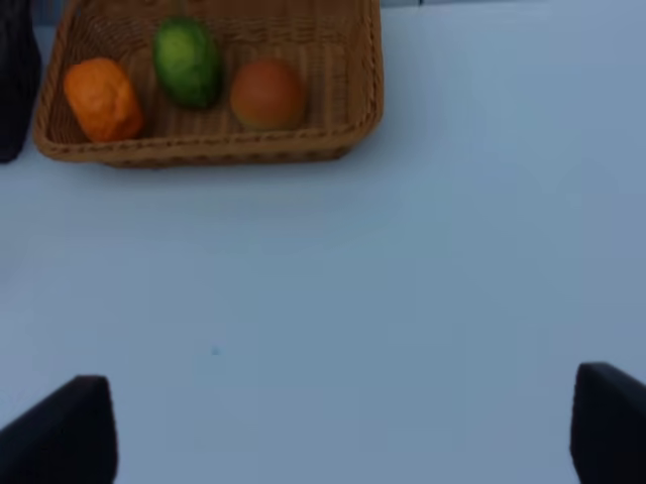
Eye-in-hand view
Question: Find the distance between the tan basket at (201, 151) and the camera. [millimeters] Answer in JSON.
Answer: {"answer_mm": 493}

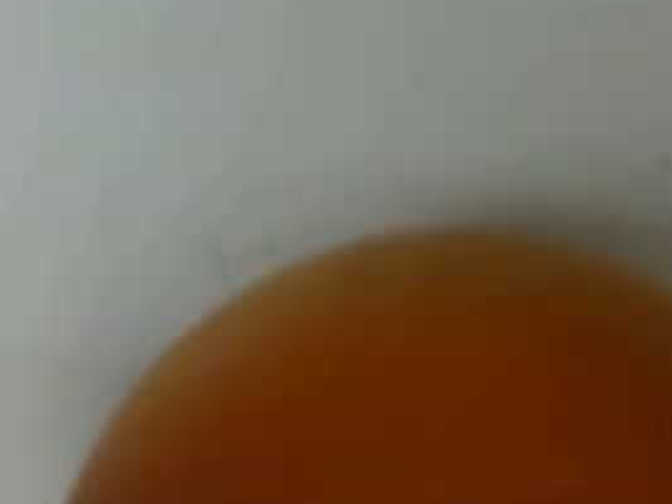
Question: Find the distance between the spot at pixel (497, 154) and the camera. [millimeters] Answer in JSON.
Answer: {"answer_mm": 155}

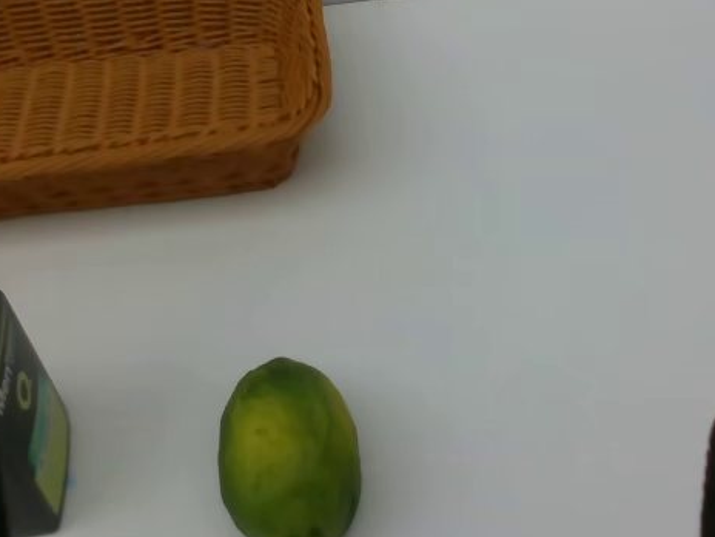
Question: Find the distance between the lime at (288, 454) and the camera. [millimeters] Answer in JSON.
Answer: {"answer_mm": 358}

